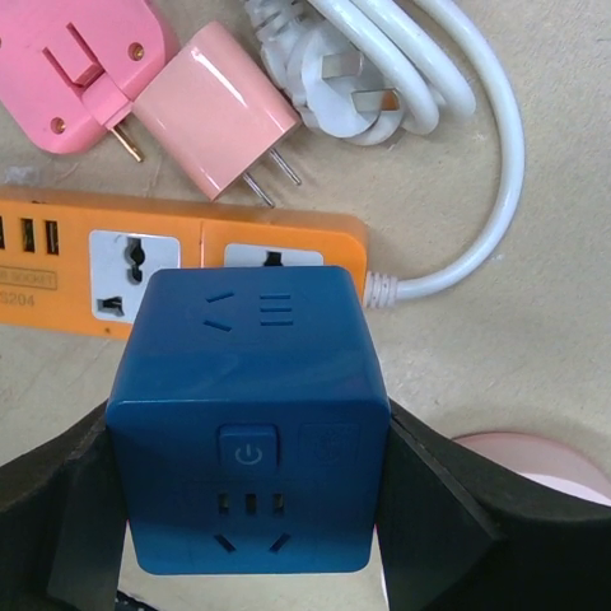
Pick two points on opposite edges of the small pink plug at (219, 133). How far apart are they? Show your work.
Physical size: about 4.0 cm
Edges: (182, 166), (273, 87)
Size in the image = sqrt((273 - 182)^2 + (166 - 87)^2) = 121 px
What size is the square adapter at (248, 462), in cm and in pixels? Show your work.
Physical size: about 7.7 cm
Edges: (245, 269), (251, 572)
Size in the image = sqrt((251 - 245)^2 + (572 - 269)^2) = 303 px
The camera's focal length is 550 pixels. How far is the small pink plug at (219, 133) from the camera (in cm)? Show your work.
Depth = focal length * physical size / size in the image = 550 * 4.0 / 121 = 18.2 cm
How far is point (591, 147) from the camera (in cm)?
18.7
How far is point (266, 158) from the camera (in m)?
0.207
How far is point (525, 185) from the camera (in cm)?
19.5
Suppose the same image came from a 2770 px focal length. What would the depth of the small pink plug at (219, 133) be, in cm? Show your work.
Depth = focal length * physical size / size in the image = 2770 * 4.0 / 121 = 91.6 cm
